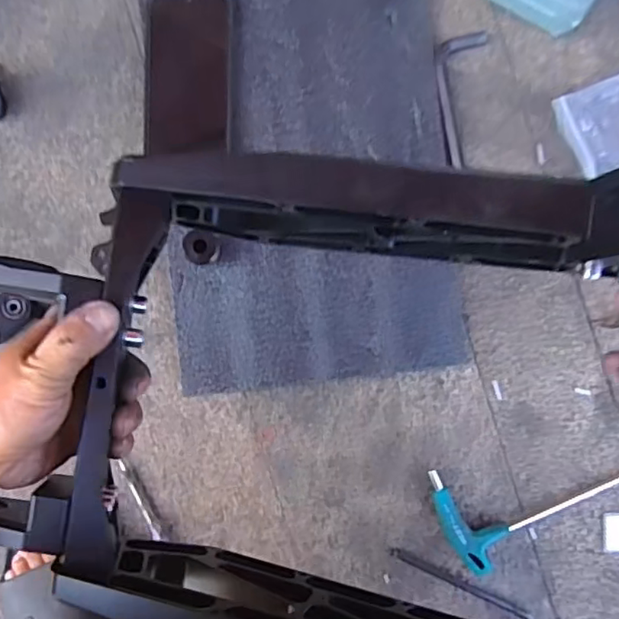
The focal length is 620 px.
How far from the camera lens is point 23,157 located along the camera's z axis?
0.565 metres

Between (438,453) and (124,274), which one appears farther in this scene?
(438,453)

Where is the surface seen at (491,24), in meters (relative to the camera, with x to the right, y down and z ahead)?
(0.150, -0.235, 0.580)

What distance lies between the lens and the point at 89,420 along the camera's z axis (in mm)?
321

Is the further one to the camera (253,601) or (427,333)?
(427,333)

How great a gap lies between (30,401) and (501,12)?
505mm

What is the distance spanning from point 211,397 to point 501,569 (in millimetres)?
295

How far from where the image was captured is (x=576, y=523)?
53.4 cm

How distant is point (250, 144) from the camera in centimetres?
55.7

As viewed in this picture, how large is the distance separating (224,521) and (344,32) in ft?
1.439

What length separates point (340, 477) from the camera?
0.539 meters

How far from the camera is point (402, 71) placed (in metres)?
0.570

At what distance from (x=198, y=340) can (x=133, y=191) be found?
0.232 m

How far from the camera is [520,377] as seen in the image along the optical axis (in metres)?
0.550

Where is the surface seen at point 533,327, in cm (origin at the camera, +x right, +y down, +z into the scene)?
(19.0, 2.0, 55.4)

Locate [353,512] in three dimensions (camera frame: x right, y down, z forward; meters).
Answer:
(0.038, 0.183, 0.534)

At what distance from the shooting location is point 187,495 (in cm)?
53.1

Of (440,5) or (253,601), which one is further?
(440,5)

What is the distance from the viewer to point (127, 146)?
568 millimetres

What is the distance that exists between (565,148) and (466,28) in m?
0.131

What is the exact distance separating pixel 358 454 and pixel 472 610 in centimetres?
16.8
